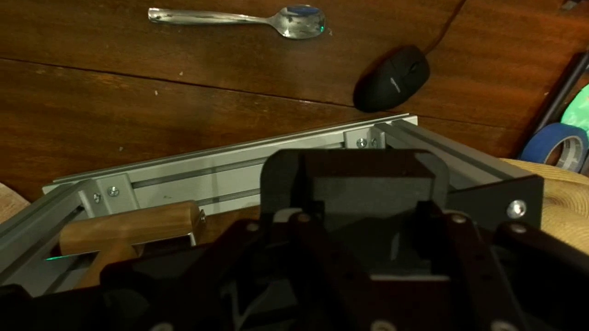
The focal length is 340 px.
Operator: Which piece, left or right, would the computer mouse land in if the picture were sliced top to bottom at a point between the computer mouse and the wooden handle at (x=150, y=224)?
(A) left
(B) right
Robot: B
Operator: Which side border of the image, left or right, has more space between it and the computer mouse?
(A) left
(B) right
Robot: A
Operator: If the photo were flipped upside down, which of the wooden handle or the computer mouse would end up nearer the bottom edge?
(A) the computer mouse
(B) the wooden handle
Robot: A
